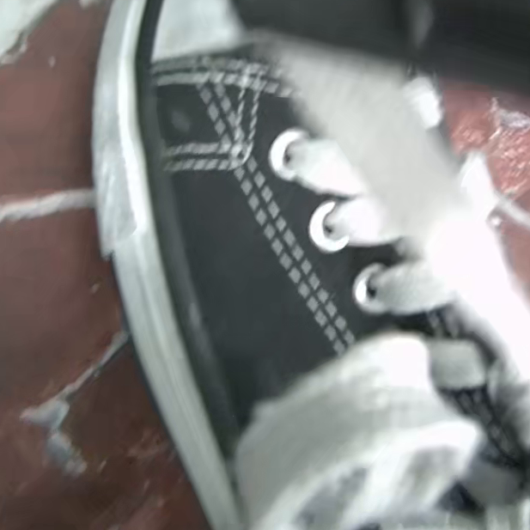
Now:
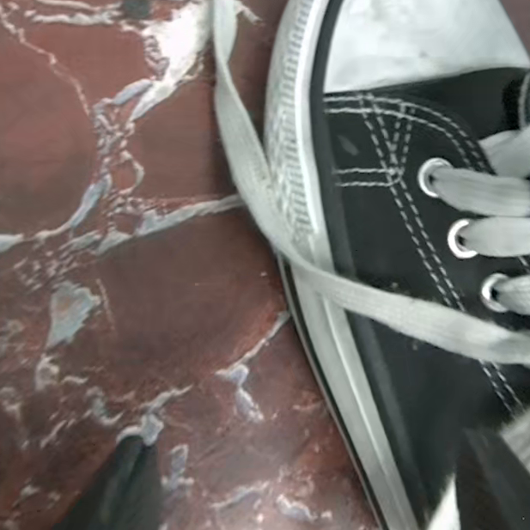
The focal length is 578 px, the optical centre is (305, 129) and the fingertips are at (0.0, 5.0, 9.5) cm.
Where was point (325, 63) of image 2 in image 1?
[154, 28]
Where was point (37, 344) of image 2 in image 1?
out of view
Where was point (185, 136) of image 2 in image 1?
out of view
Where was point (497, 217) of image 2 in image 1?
[368, 197]
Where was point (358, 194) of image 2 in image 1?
[193, 179]
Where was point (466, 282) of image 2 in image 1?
[335, 279]
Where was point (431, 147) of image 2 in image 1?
[285, 118]
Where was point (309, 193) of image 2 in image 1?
[133, 181]
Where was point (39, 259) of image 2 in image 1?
out of view
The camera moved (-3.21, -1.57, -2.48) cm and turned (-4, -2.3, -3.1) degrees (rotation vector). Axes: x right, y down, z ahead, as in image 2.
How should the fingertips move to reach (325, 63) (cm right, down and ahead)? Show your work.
In image 1: (154, 28)
Lens distortion: small
Corrected for the turn = (154, 28) rotated by (4, 2.3, 3.1) degrees = (183, -20)
Parallax in x = 183 − 325 = -142 px
Pixels from centre = 183 − 305 = -122 px
Depth = (focal length × move right − pixels from centre × move ahead) ÷ parallax = (578 × (-3.21) − (-122) × (-2.48)) ÷ (-142) = (-1855.38 − 302.56) ÷ (-142) = -2157.94 ÷ (-142) = 15.2 cm
Right of the camera = (x − centre x) × depth ÷ focal length = (325 − 305) × 15.2 ÷ 578 = 0.5 cm
Down from the camera = (y − centre y) × depth ÷ focal length = (63 − 129) × 15.2 ÷ 578 = -1.7 cm
Offset = (right, down, depth) − fingertips = (0.5, -1.7, 15.2) − (0.0, 5.0, 9.5) = (0.5, -6.7, 5.7) cm
Would the fingertips close on that exact spot? no
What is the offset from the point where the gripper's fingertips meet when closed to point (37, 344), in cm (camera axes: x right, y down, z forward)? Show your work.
In image 1: out of view, so can't triangulate
Depth ≈ 13.1 cm
Right of the camera ≈ -6.1 cm
Down from the camera ≈ 4.6 cm
Offset = (right, down, depth) − fingertips = (-6.1, 4.6, 13.1) − (0.0, 5.0, 9.5) = (-6.1, -0.4, 3.6) cm
Would the fingertips close on that exact spot? no
